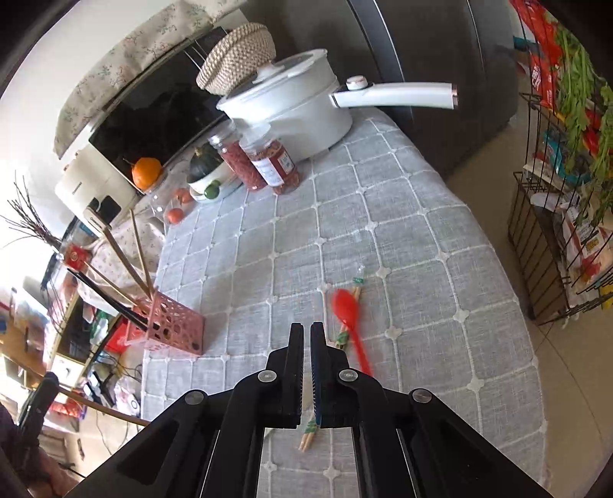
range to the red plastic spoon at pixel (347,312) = 24.3 cm
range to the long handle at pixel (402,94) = 25.6 cm
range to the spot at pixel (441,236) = 23.9 cm
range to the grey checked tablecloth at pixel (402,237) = 26.3 cm
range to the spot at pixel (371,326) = 23.1 cm
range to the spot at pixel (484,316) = 17.8 cm
